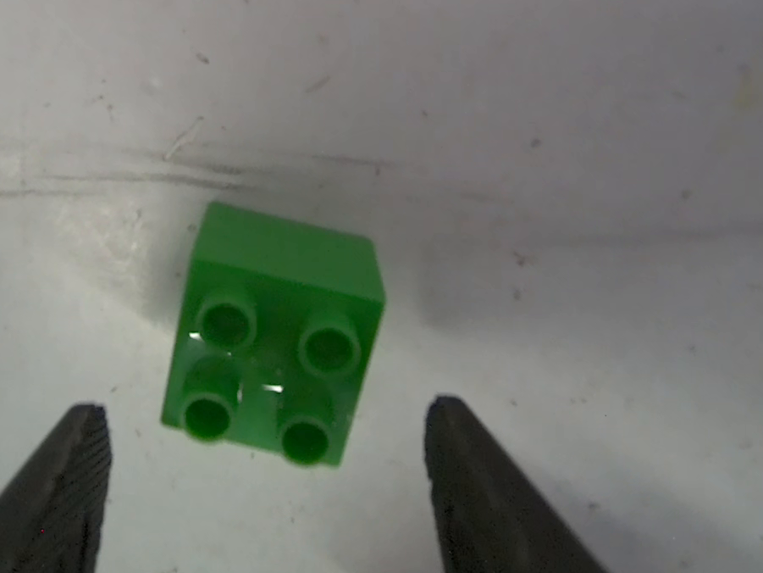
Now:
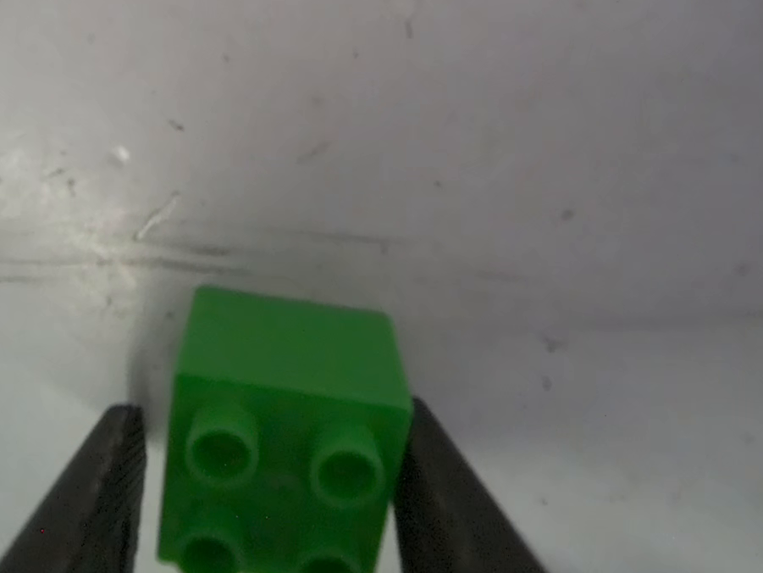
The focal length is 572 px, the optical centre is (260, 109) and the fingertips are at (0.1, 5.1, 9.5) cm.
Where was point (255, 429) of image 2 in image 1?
[255, 308]
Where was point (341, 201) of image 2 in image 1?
[341, 128]
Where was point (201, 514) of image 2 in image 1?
[202, 379]
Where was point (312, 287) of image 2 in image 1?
[314, 204]
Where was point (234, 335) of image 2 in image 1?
[242, 236]
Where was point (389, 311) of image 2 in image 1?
[371, 234]
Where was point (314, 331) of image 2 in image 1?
[315, 236]
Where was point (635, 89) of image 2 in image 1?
[594, 33]
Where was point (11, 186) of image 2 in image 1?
[58, 110]
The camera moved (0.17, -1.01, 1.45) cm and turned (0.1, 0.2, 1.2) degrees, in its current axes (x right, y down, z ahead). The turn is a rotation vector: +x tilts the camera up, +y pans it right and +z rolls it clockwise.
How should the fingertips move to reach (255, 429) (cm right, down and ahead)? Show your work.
Match in image 1: (255, 308)
Lens distortion: small
Without the rotation = (255, 308) rotated by (-0.1, -0.2, -1.2) degrees = (257, 309)
Disparity in y = 309 - 429 = -120 px
Pixels from centre = 309 - 109 = 200 px
Depth = (focal length × move down - pixels from centre × move ahead) / disparity = (572 × (-1.01) - 200 × 1.45) / (-120) = (-577.72 - 290) / (-120) = -867.72 / (-120) = 7.2 cm
Right of the camera ≈ -0.1 cm
Down from the camera ≈ 3.8 cm
From the fingertips = (right, down, depth) - fingertips = (-0.1, 3.8, 7.2) - (0.1, 5.1, 9.5) = (-0.2, -1.3, -2.3) cm
Would closing now pinch that exact spot? no
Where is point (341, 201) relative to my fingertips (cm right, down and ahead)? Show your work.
Match in image 1: (341, 128)
Lens distortion: small
Without the rotation = (341, 128) rotated by (-0.1, -0.2, -1.2) degrees = (339, 127)
Disparity in y = 127 - 201 = -74 px
Pixels from centre = 127 - 109 = 18 px
Depth = (focal length × move down - pixels from centre × move ahead) / disparity = (572 × (-1.01) - 18 × 1.45) / (-74) = (-577.72 - 26.1) / (-74) = -603.82 / (-74) = 8.2 cm
Right of the camera = (x - centre x) × depth / focal length = (341 - 260) × 8.2 / 572 = 1.2 cm
Down from the camera = (y - centre y) × depth / focal length = (201 - 109) × 8.2 / 572 = 1.3 cm
From the fingertips = (right, down, depth) - fingertips = (1.2, 1.3, 8.2) - (0.1, 5.1, 9.5) = (1.1, -3.8, -1.3) cm
Would closing now pinch that exact spot? no
